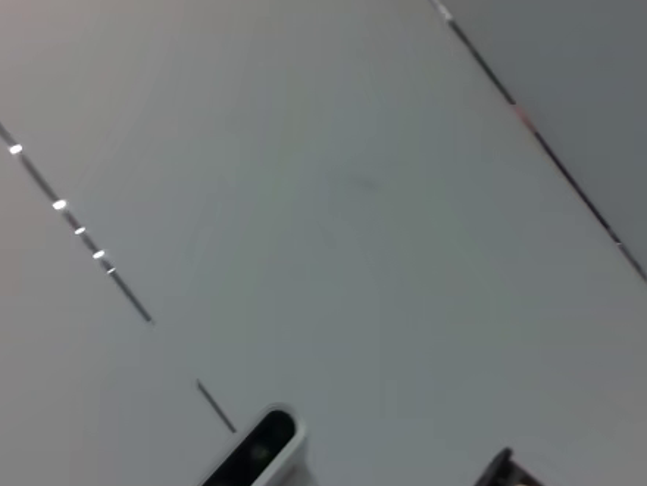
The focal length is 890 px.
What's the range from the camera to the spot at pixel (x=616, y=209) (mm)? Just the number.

820

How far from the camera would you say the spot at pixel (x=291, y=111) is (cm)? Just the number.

84.0

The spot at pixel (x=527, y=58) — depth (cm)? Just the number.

79.4

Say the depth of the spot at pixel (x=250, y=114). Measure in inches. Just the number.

32.9

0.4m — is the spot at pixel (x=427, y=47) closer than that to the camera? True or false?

False

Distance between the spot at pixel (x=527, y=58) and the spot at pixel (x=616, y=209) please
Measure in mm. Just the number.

164

